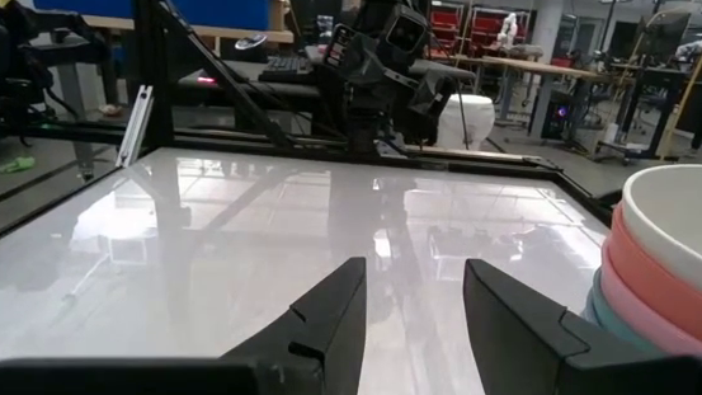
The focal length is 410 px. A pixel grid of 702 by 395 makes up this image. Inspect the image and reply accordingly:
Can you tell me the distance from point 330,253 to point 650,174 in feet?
1.071

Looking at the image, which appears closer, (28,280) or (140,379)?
(140,379)

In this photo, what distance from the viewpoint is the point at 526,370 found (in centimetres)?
6.7

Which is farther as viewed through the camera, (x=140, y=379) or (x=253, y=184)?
(x=253, y=184)

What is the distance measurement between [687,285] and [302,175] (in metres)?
0.589

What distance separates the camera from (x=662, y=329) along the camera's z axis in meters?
0.161

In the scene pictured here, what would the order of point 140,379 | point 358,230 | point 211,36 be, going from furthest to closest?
point 211,36, point 358,230, point 140,379

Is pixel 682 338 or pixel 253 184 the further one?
pixel 253 184

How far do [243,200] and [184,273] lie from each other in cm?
19.2

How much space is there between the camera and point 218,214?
1.764 ft

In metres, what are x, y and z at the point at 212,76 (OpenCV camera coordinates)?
(-0.244, -0.213, 0.743)

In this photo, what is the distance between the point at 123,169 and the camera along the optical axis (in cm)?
64.5

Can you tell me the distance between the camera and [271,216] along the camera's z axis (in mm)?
546

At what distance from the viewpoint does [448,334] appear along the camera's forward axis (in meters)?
0.349

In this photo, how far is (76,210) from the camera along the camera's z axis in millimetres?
511

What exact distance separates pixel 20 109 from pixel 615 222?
94.3 centimetres

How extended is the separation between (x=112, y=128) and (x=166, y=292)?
1.870ft

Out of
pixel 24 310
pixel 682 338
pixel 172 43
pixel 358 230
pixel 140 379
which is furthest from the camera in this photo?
pixel 172 43

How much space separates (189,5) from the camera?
7.110 feet

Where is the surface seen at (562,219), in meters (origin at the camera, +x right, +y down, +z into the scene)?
(0.340, 0.034, 0.637)

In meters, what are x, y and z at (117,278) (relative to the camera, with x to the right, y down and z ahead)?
(-0.218, 0.076, 0.392)

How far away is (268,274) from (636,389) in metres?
0.398

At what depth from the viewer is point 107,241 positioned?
45.1 cm
